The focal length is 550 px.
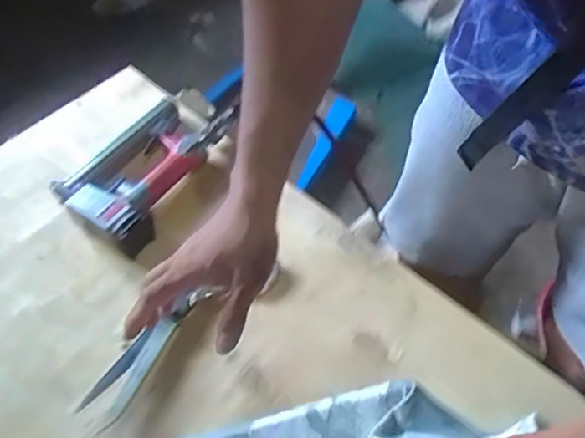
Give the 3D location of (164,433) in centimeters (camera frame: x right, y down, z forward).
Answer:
(-12.2, 20.5, 51.8)

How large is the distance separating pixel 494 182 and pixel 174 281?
1.053 ft

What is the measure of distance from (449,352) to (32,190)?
53.2 cm

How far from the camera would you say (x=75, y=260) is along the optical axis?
0.633 meters

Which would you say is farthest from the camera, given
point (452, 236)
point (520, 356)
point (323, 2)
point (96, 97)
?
point (96, 97)

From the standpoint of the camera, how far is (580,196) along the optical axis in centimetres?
48.6

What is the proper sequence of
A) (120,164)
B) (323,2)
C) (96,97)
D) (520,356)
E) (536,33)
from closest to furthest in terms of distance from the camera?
(323,2) → (536,33) → (520,356) → (120,164) → (96,97)

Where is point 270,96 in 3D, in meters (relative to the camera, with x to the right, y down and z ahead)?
(-0.015, -0.085, 0.387)

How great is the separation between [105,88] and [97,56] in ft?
3.206

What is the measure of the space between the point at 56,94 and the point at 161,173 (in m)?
1.157

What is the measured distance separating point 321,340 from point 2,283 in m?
0.365

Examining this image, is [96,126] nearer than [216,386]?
No

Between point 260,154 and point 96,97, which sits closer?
point 260,154

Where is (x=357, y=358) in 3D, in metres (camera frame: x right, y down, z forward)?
(0.066, 0.142, 0.553)

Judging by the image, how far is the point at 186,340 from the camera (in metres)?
0.561

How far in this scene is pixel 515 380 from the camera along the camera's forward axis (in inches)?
20.28

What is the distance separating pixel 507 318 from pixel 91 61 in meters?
1.345

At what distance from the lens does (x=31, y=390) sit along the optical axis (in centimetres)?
53.8

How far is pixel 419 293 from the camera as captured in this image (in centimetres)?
58.5

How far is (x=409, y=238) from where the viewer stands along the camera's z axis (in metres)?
0.630

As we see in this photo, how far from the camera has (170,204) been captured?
0.667 metres

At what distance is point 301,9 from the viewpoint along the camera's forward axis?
36.7cm

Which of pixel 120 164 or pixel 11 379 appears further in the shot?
pixel 120 164
